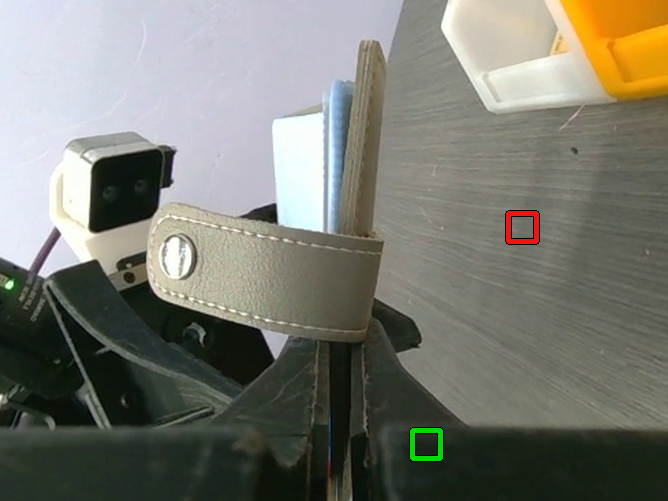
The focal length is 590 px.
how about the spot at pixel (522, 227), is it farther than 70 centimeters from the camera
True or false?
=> False.
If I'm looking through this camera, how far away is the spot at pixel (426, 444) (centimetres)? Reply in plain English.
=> The photo places the spot at pixel (426, 444) at a depth of 3.3 centimeters.
